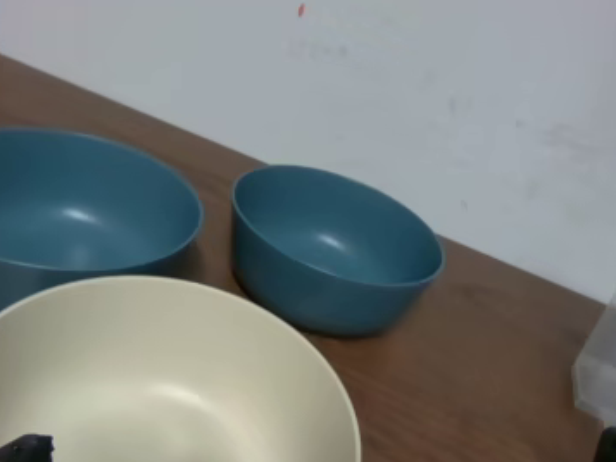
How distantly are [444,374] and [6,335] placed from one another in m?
0.29

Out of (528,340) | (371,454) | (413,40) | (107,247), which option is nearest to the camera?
(371,454)

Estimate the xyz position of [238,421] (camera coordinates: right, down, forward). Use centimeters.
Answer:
(-3.6, 10.0, 28.9)

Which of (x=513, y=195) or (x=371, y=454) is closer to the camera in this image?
(x=371, y=454)

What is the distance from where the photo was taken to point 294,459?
0.870 feet

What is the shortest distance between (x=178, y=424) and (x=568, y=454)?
263 mm

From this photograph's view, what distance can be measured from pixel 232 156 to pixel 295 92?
0.10 meters

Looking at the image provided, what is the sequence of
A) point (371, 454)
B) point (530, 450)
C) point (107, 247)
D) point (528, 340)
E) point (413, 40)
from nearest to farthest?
1. point (371, 454)
2. point (530, 450)
3. point (107, 247)
4. point (528, 340)
5. point (413, 40)

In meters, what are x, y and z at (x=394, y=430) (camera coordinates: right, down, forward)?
(0.054, 0.124, 0.341)

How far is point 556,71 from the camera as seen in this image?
1.702ft

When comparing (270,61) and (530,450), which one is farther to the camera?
(270,61)

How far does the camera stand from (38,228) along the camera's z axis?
0.40 meters

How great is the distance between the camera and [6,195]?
0.39 metres

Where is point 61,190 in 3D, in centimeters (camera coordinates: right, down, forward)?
(-17.9, -2.9, 41.0)

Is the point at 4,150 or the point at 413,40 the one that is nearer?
the point at 4,150

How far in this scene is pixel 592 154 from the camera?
53.8 centimetres

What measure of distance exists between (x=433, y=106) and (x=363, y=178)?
10.5 centimetres

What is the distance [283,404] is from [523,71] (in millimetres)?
402

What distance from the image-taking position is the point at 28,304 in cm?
25.5

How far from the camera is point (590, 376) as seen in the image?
15.25 inches

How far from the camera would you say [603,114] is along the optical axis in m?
0.52

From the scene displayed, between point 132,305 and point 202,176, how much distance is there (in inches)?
11.33

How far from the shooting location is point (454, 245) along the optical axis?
23.62 inches
